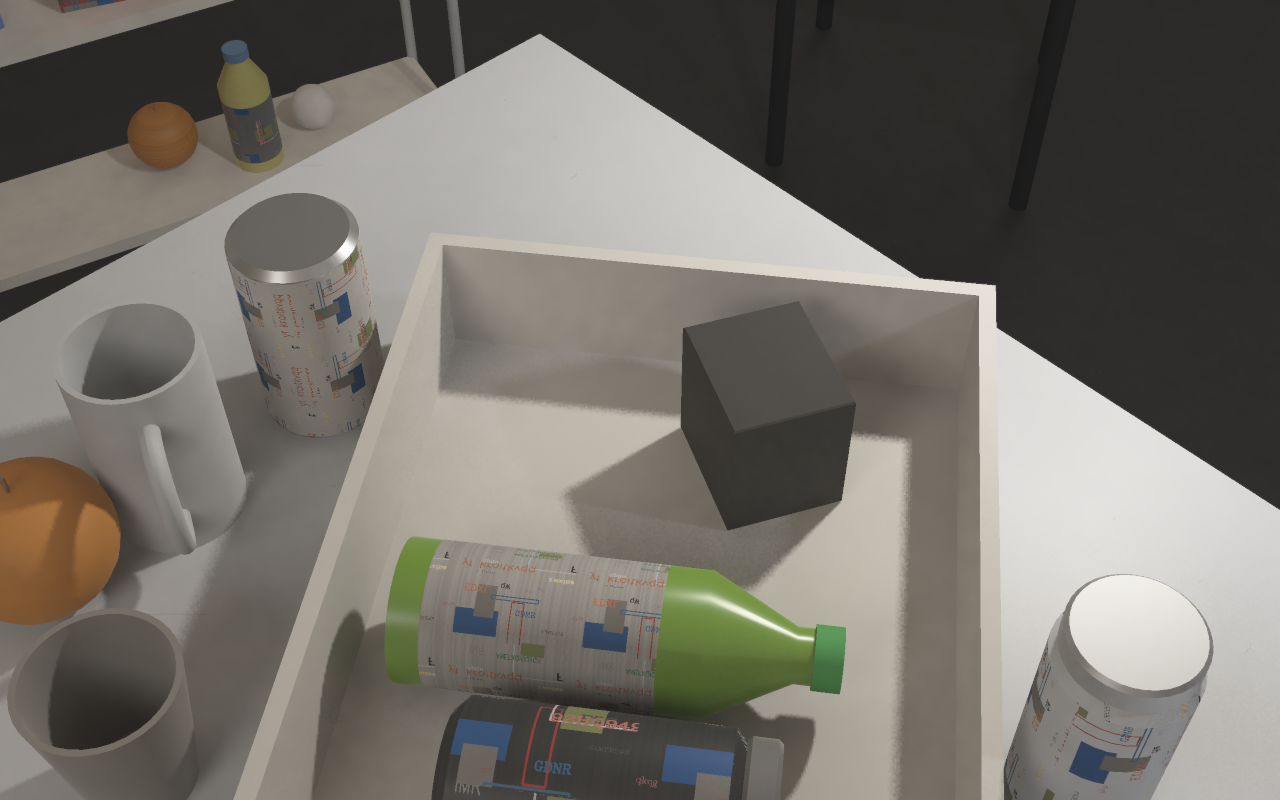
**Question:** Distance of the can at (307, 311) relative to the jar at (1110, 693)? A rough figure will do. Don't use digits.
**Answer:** forty-one centimetres

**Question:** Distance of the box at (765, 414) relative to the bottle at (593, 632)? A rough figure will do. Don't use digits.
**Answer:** fourteen centimetres

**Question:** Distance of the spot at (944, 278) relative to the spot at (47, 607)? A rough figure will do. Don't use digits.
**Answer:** one hundred seventy-one centimetres

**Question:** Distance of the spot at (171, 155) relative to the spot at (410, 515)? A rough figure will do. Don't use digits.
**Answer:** one hundred twenty-five centimetres

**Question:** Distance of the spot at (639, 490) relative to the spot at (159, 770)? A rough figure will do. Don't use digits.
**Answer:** twenty-eight centimetres

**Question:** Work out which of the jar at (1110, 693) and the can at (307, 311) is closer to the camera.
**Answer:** the jar

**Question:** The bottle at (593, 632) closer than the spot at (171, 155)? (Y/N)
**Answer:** Y

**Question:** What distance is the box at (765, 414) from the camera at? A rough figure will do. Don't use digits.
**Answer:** seventy-four centimetres

